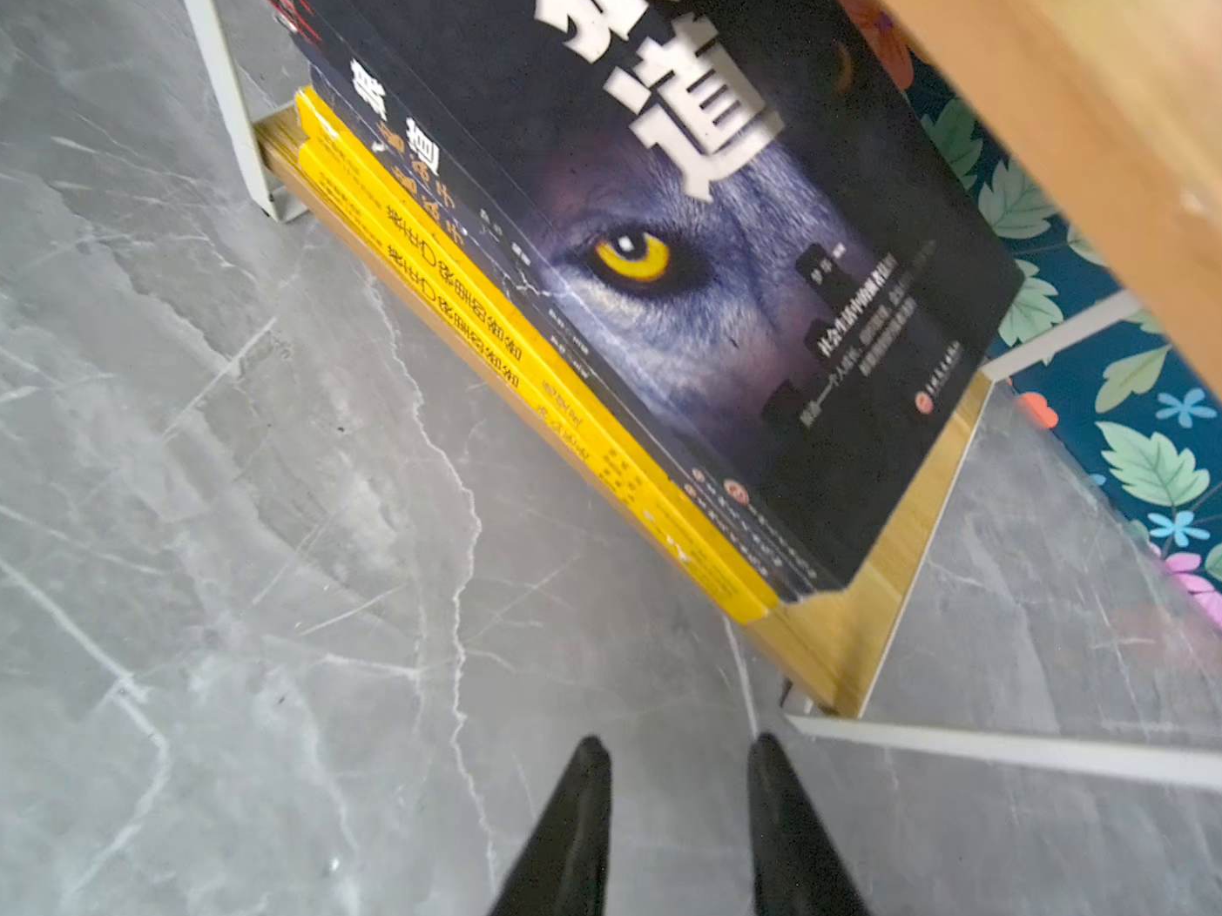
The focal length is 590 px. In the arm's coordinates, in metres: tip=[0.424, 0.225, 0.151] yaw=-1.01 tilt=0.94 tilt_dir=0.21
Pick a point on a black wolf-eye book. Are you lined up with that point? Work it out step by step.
Black wolf-eye book: pixel (658, 242)
Spot straight below the gripper: (503, 725)
Error right in the picture ≈ 0.010 m
Error up in the picture ≈ 0.119 m
Picture right, in the arm's axes = (cos(yaw), sin(yaw)) = (cos(-1.01), sin(-1.01)) = (0.532, -0.847)
Picture up, in the arm's axes = (-sin(yaw), cos(yaw)) = (0.847, 0.532)
Move = error right * picture right + error up * picture up = 0.010 * (0.532, -0.847) + 0.119 * (0.847, 0.532) = (0.106, 0.055) m
Target = tip + move = (0.424, 0.225) + (0.106, 0.055) = (0.530, 0.280) m
Length of the move = sqrt(0.106^2 + 0.055^2) = 0.119 m
Lined up (within 0.02 m)? 0.119 >= 0.02, so no
